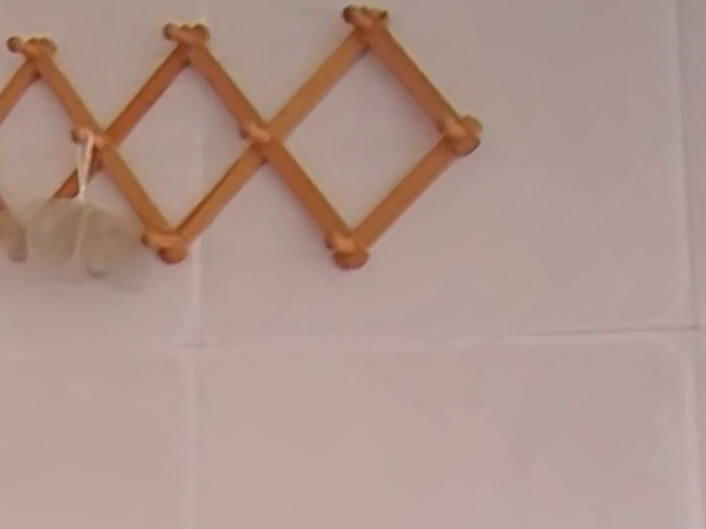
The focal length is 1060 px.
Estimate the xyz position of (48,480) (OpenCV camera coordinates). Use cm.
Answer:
(-30.5, 21.6, 104.5)

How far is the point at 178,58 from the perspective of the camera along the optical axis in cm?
108.7

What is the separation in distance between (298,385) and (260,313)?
7.9 centimetres

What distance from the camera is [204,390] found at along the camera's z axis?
3.373ft

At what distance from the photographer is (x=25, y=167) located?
113.4 cm

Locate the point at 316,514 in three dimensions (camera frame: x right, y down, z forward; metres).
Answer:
(-0.034, 0.233, 0.984)

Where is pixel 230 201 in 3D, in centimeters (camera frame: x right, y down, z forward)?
(-12.1, -6.2, 104.2)

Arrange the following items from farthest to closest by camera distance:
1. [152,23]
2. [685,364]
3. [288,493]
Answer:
[152,23]
[288,493]
[685,364]

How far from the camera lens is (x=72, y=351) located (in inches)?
42.22

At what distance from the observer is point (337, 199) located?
3.323 feet

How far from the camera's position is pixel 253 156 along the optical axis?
1.036 m

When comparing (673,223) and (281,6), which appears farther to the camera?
(281,6)

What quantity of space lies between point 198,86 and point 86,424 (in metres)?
0.361

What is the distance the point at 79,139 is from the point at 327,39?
278mm

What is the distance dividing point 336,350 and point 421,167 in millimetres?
191

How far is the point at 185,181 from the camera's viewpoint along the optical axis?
41.72 inches

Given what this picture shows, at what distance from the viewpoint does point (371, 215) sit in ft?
3.299

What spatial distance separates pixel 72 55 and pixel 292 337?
0.402 m

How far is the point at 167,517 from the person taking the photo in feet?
3.345

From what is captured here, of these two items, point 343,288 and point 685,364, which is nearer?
point 685,364

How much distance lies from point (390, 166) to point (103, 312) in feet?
1.095

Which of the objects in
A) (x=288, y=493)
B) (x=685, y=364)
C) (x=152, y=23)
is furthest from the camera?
(x=152, y=23)
